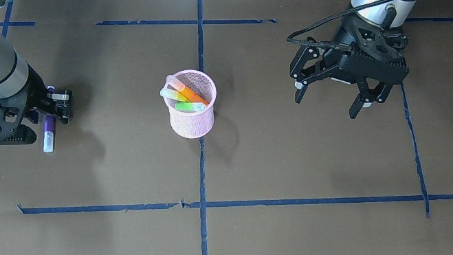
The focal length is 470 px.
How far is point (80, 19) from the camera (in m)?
0.986
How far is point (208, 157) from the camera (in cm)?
87.2
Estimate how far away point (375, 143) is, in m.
0.899
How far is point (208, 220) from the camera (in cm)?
82.3
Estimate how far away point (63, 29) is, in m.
0.975
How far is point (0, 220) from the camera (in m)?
0.809
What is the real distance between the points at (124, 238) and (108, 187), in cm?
9.7
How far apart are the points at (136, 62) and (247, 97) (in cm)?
23.4
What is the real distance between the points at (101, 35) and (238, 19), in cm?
28.7
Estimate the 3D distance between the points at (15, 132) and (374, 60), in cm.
50.3
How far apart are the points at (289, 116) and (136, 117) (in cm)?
29.1
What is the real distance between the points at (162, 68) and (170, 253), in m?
0.370
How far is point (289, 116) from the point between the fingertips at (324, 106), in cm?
17.2
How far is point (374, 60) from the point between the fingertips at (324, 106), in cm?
18.4
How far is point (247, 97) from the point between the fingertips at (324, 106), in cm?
21.6
